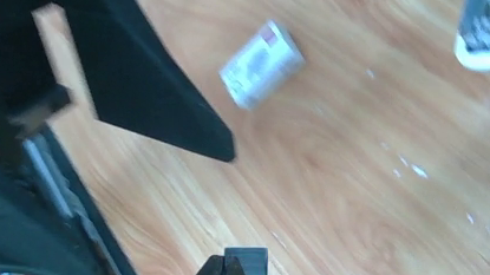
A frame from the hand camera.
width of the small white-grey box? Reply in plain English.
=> Probably around 1.5 inches.
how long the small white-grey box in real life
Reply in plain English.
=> Probably 2.3 inches.
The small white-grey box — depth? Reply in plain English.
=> 13.7 inches from the camera.
